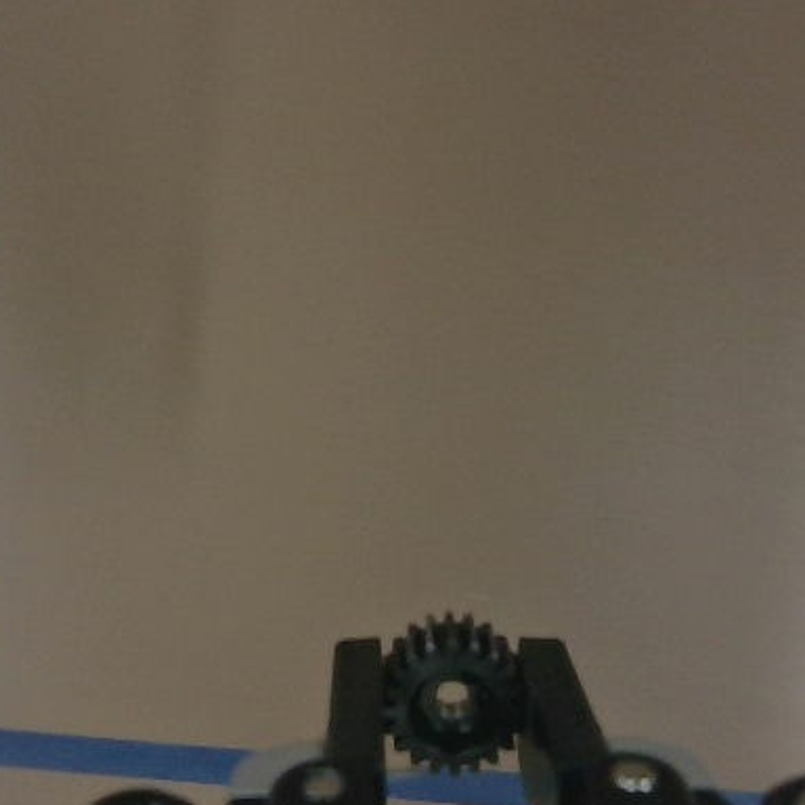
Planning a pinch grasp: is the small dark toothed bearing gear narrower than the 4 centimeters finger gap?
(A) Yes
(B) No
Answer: (A) Yes
